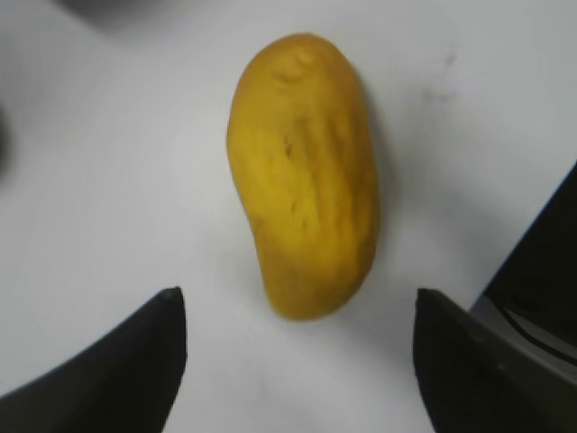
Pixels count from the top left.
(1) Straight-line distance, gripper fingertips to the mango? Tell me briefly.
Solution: 2.3in from the fingertips.
